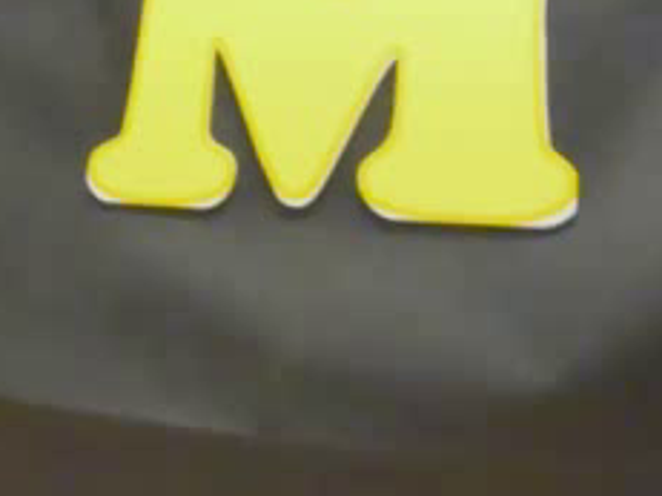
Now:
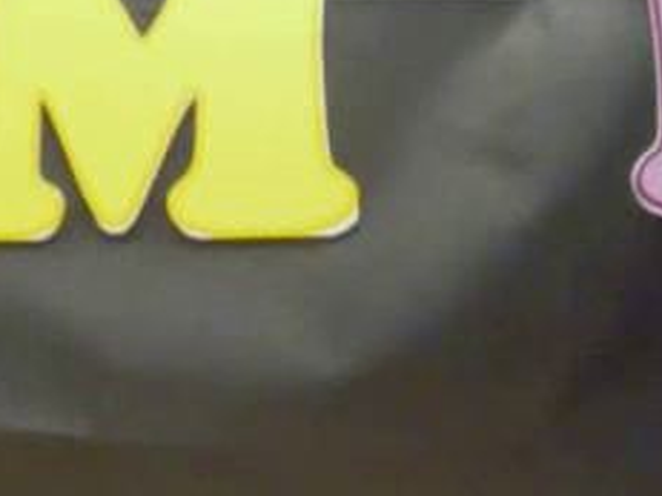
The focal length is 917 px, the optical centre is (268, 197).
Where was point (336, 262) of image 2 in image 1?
[546, 256]
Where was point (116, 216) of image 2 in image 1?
[296, 187]
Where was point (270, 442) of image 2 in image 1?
[454, 454]
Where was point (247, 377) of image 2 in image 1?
[437, 379]
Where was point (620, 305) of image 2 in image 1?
out of view
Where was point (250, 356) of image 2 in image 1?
[443, 357]
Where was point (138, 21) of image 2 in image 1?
out of view
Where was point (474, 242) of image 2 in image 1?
out of view
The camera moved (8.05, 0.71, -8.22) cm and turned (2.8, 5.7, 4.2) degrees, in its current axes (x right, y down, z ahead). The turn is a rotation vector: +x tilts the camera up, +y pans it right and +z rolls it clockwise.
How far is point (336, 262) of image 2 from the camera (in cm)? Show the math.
Same point in image 1: (546, 256)
Lens distortion: too large to triangulate
Depth by eye ≈ 69.4 cm
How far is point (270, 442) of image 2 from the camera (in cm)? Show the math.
Same point in image 1: (454, 454)
Lens distortion: too large to triangulate
Depth by eye ≈ 67.4 cm
